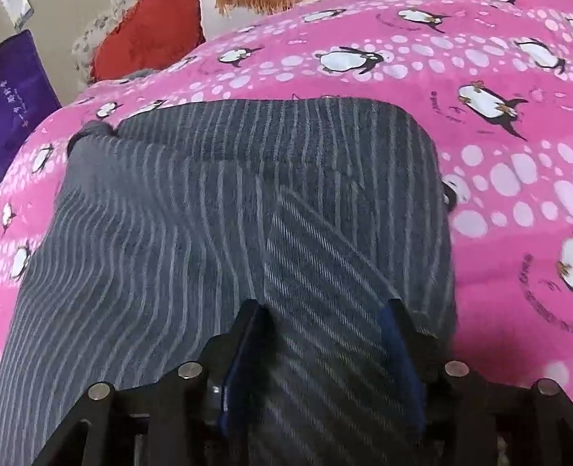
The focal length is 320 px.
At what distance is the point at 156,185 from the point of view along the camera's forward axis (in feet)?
0.502

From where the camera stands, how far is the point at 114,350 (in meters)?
0.125

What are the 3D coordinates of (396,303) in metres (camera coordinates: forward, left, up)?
(0.105, -0.038, -0.025)

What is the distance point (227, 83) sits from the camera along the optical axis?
0.245 meters

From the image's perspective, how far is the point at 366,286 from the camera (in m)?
0.115

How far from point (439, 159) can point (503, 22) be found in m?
0.222

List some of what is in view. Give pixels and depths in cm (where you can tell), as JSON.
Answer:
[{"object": "pink penguin blanket", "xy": [572, 183], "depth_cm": 12.8}, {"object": "cloth", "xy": [314, 276], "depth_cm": 11.9}, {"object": "purple bag", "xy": [5, 106]}, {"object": "grey striped garment", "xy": [191, 235], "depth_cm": 14.2}, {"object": "red cushion", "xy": [149, 28], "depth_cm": 66.3}]

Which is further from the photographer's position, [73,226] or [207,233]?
[73,226]

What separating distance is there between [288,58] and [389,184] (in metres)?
0.178

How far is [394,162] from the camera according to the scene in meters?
0.138

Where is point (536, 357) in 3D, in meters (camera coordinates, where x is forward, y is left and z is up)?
(0.098, -0.106, -0.055)

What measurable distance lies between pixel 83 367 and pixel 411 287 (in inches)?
6.02

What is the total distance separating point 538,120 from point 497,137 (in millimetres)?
42

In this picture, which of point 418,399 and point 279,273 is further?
point 279,273

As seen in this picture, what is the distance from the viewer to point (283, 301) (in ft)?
0.388

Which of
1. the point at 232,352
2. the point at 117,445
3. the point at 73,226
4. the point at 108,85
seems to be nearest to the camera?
the point at 117,445

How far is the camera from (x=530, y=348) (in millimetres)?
102

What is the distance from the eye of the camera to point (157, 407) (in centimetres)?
6.5
